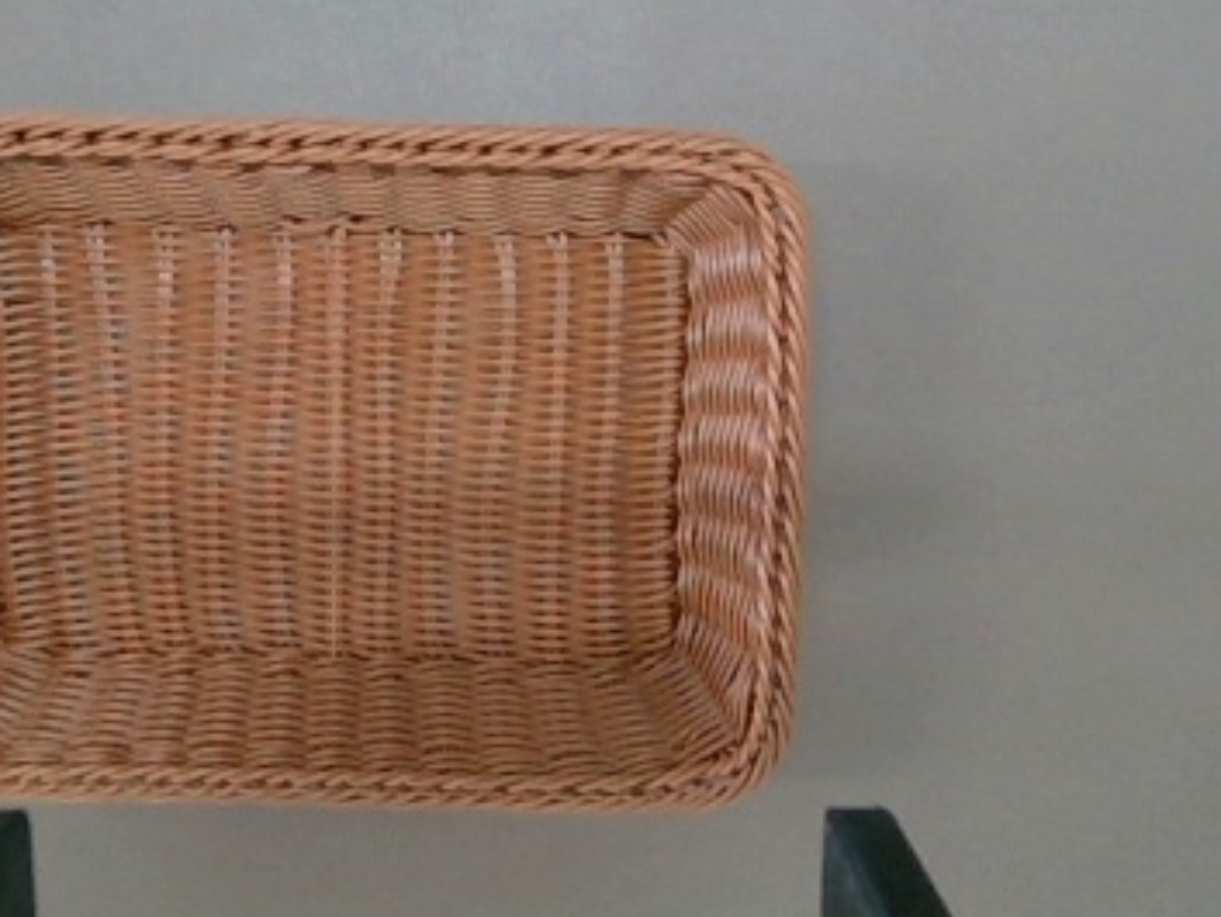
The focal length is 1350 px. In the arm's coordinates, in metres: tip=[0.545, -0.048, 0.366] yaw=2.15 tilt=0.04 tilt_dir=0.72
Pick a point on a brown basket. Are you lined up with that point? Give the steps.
Brown basket: at (285, 458)
Spot straight below the gripper: (485, 378)
Error right in the picture ≈ -0.079 m
Error up in the picture ≈ -0.031 m
Picture right, in the arm's axes = (cos(yaw), sin(yaw)) = (cos(2.15), sin(2.15)) = (-0.547, 0.837)
Picture up, in the arm's axes = (-sin(yaw), cos(yaw)) = (-0.837, -0.547)
Move = error right × picture right + error up × picture up = -0.079 × (-0.547, 0.837) + (-0.031) × (-0.837, -0.547) = (0.069, -0.049) m
Target = tip + move = (0.545, -0.048) + (0.069, -0.049) = (0.614, -0.097) m
Length of the move = √(0.069² + (-0.049)²) = 0.085 m
Lined up (within 0.02 m)? 0.085 ≥ 0.02, so no
